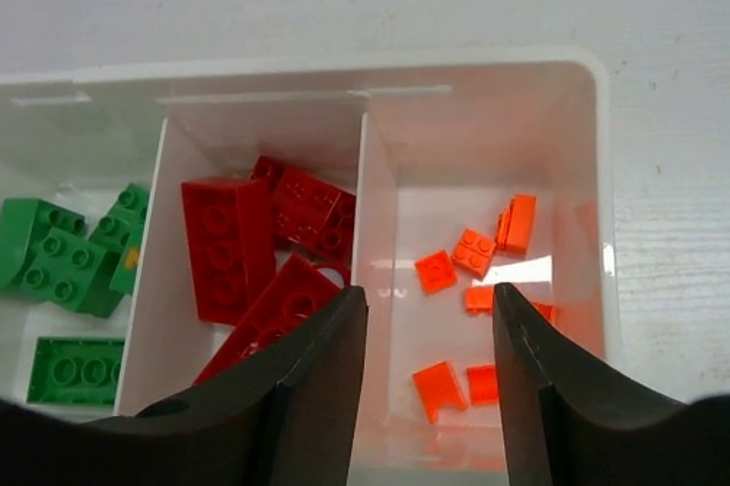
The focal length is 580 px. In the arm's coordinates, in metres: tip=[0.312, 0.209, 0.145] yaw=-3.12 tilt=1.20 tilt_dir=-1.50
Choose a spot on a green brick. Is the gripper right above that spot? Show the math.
Green brick: pixel (69, 275)
Where the gripper would land: (475, 346)
Error right in the picture ≈ -0.183 m
Error up in the picture ≈ 0.033 m
Picture right, in the arm's axes = (cos(yaw), sin(yaw)) = (cos(-3.12), sin(-3.12)) = (-1.000, -0.022)
Picture up, in the arm's axes = (-sin(yaw), cos(yaw)) = (0.022, -1.000)
Move = error right × picture right + error up × picture up = -0.183 × (-1.000, -0.022) + 0.033 × (0.022, -1.000) = (0.184, -0.029) m
Goal = tip + move = (0.312, 0.209) + (0.184, -0.029) = (0.496, 0.180) m
Distance to move = √(0.184² + (-0.029)²) = 0.186 m
Lined up (within 0.02 m)? 0.186 ≥ 0.02, so no
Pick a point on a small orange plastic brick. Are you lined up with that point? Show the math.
Small orange plastic brick: pixel (437, 386)
Where the gripper would land: (475, 346)
Error right in the picture ≈ -0.016 m
Error up in the picture ≈ -0.018 m
Picture right, in the arm's axes = (cos(yaw), sin(yaw)) = (cos(-3.12), sin(-3.12)) = (-1.000, -0.022)
Picture up, in the arm's axes = (-sin(yaw), cos(yaw)) = (0.022, -1.000)
Move = error right × picture right + error up × picture up = -0.016 × (-1.000, -0.022) + (-0.018) × (0.022, -1.000) = (0.016, 0.018) m
Goal = tip + move = (0.312, 0.209) + (0.016, 0.018) = (0.328, 0.227) m
Distance to move = √(0.016² + 0.018²) = 0.024 m
Lined up (within 0.02 m)? 0.024 ≥ 0.02, so no
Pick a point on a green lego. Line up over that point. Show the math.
Green lego: pixel (75, 371)
Where the gripper would land: (475, 346)
Error right in the picture ≈ -0.189 m
Error up in the picture ≈ -0.009 m
Picture right, in the arm's axes = (cos(yaw), sin(yaw)) = (cos(-3.12), sin(-3.12)) = (-1.000, -0.022)
Picture up, in the arm's axes = (-sin(yaw), cos(yaw)) = (0.022, -1.000)
Move = error right × picture right + error up × picture up = -0.189 × (-1.000, -0.022) + (-0.009) × (0.022, -1.000) = (0.189, 0.013) m
Goal = tip + move = (0.312, 0.209) + (0.189, 0.013) = (0.501, 0.222) m
Distance to move = √(0.189² + 0.013²) = 0.189 m
Lined up before the move (within 0.02 m)? 0.189 ≥ 0.02, so no
